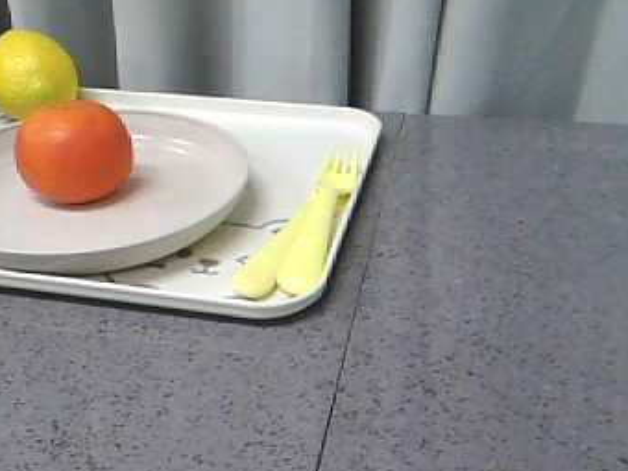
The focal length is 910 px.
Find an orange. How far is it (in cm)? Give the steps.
Position in the image: (72, 146)
Opposite edges: (15, 152), (132, 152)
Apparent size = 132 - 15 = 117 px
Physical size ~ 6.9 cm
Distance from the camera = focal length * physical size / apparent size = 910 * 6.9 / 117 = 53.7 cm
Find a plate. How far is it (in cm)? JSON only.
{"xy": [187, 180], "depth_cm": 58.6}
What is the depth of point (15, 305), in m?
0.486
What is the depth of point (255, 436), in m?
0.390
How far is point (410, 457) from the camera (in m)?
0.377
